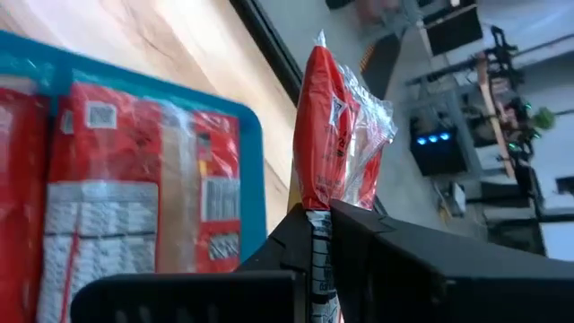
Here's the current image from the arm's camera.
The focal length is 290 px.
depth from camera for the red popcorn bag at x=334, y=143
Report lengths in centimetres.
approx. 10.2cm

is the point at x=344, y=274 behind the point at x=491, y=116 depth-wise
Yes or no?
no

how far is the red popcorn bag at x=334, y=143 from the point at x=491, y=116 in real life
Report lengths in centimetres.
approx. 266.7cm

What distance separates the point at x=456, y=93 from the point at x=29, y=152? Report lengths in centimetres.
approx. 285.1cm

